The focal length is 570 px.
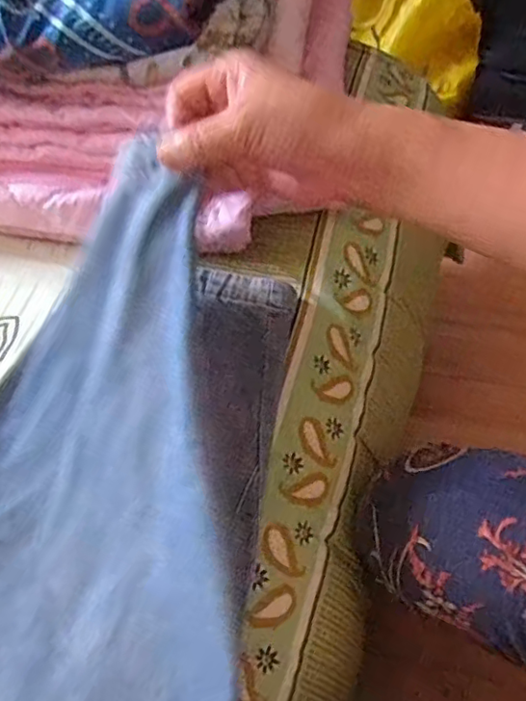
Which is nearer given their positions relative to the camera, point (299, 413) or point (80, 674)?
point (80, 674)

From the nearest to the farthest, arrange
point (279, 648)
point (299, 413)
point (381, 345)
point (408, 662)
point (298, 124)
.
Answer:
1. point (298, 124)
2. point (279, 648)
3. point (299, 413)
4. point (381, 345)
5. point (408, 662)

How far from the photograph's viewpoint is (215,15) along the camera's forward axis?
507 millimetres

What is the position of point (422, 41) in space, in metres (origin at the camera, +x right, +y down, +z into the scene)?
(0.326, -0.603, 1.222)

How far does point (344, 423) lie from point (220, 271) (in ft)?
0.585

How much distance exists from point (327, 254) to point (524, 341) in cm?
61.3

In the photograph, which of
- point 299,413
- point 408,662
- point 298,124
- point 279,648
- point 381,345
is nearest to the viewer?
point 298,124

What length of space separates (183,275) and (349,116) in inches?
5.16

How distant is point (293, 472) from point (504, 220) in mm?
240

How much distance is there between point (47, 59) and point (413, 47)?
0.950 m

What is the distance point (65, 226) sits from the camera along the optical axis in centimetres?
56.5

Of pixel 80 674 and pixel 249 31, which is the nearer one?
pixel 80 674

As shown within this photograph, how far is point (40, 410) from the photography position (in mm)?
442

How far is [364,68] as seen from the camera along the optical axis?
2.334 ft

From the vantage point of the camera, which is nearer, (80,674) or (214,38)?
(80,674)

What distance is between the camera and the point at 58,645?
0.374 m

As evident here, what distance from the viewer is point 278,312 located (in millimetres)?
507

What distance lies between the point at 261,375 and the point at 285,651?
0.720 ft

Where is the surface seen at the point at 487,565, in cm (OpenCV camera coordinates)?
(15.2, 14.5, 35.5)

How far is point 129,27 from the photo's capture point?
0.487 m

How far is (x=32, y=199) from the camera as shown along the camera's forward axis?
0.558 meters

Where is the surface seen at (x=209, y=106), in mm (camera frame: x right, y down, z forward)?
(-29, -140, 369)

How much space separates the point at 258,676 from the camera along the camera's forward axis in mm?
374
